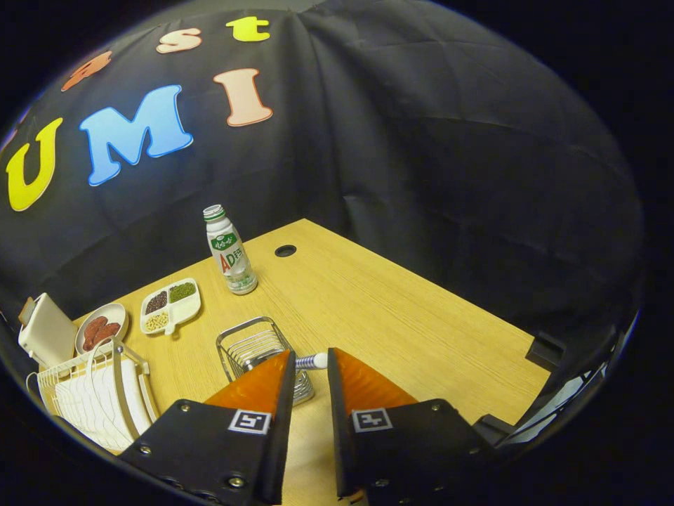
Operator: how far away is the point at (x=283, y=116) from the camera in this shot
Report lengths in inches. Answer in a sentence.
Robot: It's 27.5 inches away.
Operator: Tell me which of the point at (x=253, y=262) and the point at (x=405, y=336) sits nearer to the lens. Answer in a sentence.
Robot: It looks like the point at (x=405, y=336) is nearer.
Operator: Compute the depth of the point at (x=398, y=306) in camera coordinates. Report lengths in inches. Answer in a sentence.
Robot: The depth is 13.2 inches.
